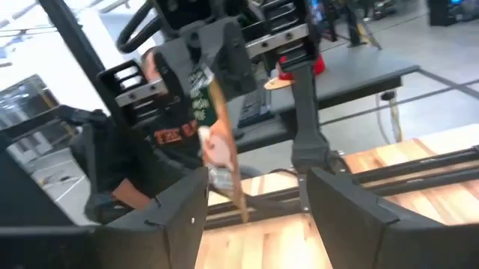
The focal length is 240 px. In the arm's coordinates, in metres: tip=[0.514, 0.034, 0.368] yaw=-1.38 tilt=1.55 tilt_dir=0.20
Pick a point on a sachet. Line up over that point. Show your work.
Sachet: at (221, 142)
Spot straight below the gripper: below the picture
Offset right in the picture ≈ -0.016 m
Offset up in the picture ≈ 0.027 m
Picture right, in the arm's axes = (cos(yaw), sin(yaw)) = (cos(-1.38), sin(-1.38)) = (0.190, -0.982)
Picture up, in the arm's axes = (-sin(yaw), cos(yaw)) = (0.982, 0.190)
Move = offset right × picture right + offset up × picture up = -0.016 × (0.190, -0.982) + 0.027 × (0.982, 0.190) = (0.023, 0.021) m
New position = tip + move = (0.514, 0.034) + (0.023, 0.021) = (0.537, 0.055) m
Length of the move = √(0.023² + 0.021²) = 0.031 m
Lined up before the move (within 0.02 m)? 0.031 ≥ 0.02, so no
